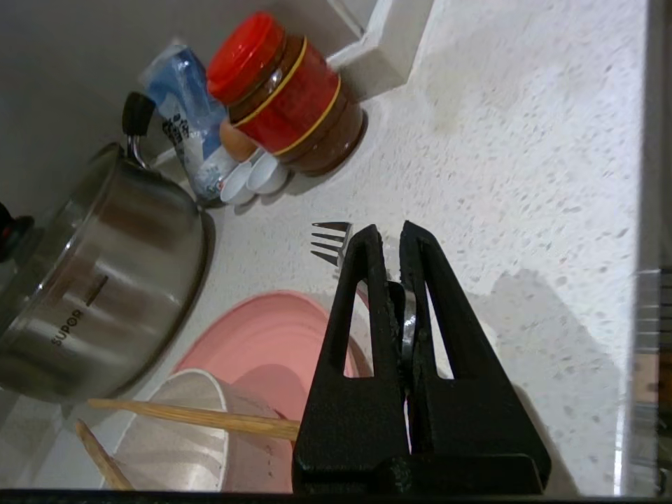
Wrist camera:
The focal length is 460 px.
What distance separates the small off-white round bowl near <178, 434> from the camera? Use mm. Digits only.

285

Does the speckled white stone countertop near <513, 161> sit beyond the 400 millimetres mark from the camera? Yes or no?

No

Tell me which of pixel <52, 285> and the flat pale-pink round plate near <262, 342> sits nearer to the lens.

flat pale-pink round plate near <262, 342>

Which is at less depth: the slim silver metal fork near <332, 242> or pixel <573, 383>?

pixel <573, 383>

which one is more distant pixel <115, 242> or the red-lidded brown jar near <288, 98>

pixel <115, 242>

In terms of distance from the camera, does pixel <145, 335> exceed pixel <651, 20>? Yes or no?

Yes

